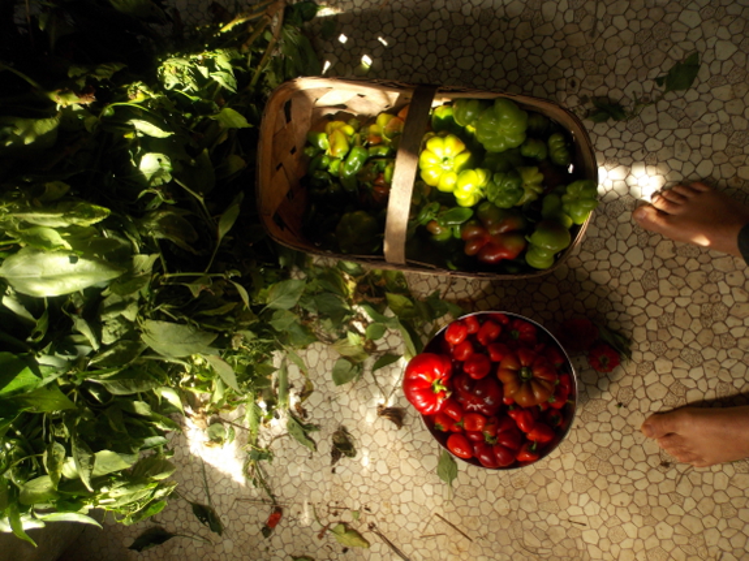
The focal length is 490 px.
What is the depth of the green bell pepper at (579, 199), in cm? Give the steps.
Opposite edges: (579, 180), (579, 224)
Real span ≈ 9.2 cm
Apparent span = 224 − 180 = 44 px
Depth = focal length × real span / apparent span = 490 × 9.2 / 44 = 102.5 cm
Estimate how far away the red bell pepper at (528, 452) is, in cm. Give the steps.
Opposite edges: (516, 456), (539, 456)
Real span ≈ 5.3 cm
Apparent span = 539 − 516 = 23 px
Depth = focal length × real span / apparent span = 490 × 5.3 / 23 = 112.9 cm
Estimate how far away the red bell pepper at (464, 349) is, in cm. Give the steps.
Opposite edges: (453, 357), (473, 346)
Real span ≈ 5.6 cm
Apparent span = √((473 − 453)² + (357 − 346)²) = 23 px
Depth = focal length × real span / apparent span = 490 × 5.6 / 23 = 119.3 cm
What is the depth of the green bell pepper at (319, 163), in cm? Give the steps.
Opposite edges: (308, 162), (330, 162)
Real span ≈ 5.2 cm
Apparent span = 330 − 308 = 22 px
Depth = focal length × real span / apparent span = 490 × 5.2 / 22 = 115.8 cm
